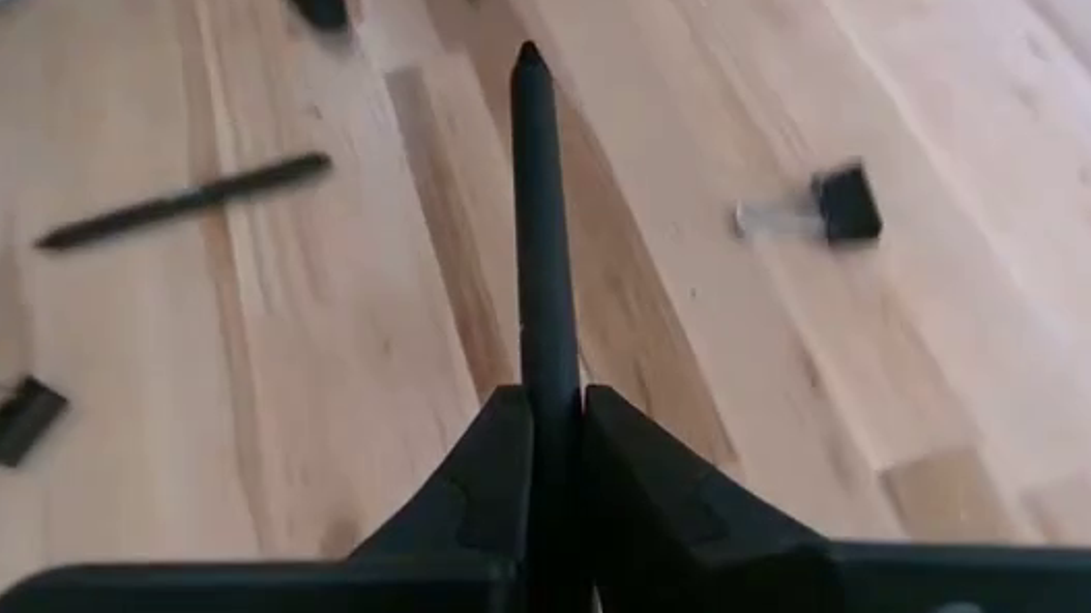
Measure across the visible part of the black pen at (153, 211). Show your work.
True size ≈ 14.2 cm
Opposite edges: (36, 245), (330, 160)
Size in the image = √((330 − 36)² + (245 − 160)²) = 306 px
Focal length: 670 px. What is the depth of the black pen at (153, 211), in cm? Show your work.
Distance = focal length × true size / size in the image = 670 × 14.2 / 306 = 31.1 cm
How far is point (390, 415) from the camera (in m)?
0.266
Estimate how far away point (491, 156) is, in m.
0.311
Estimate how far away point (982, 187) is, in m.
0.284
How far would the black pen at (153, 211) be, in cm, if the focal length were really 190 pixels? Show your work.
Distance = focal length × true size / size in the image = 190 × 14.2 / 306 = 8.8 cm
